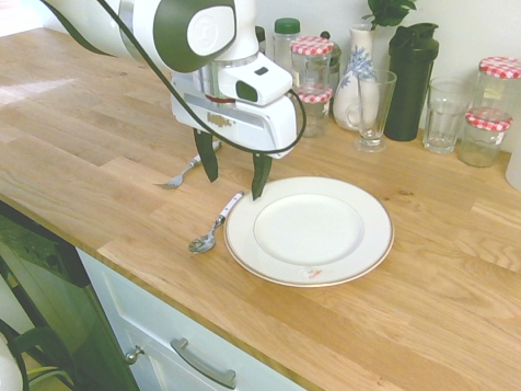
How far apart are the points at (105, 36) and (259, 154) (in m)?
0.235
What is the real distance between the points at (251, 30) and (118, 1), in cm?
15.3
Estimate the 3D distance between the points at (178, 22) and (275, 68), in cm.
16.5
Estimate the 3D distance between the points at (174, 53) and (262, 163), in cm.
21.8
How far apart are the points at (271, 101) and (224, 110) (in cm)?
8.9
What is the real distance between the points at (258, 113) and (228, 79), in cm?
5.6
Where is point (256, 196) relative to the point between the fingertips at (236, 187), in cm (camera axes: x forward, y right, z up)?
-3.2, 3.4, -1.5
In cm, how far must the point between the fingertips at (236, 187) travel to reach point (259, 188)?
5.6
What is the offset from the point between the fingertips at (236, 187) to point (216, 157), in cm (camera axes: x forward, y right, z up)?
-0.7, -3.2, 4.8
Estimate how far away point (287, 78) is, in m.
0.542
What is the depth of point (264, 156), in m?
0.598
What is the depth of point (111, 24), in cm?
43.1
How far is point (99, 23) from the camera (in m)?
0.438
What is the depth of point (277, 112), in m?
0.535
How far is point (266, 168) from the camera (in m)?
0.629
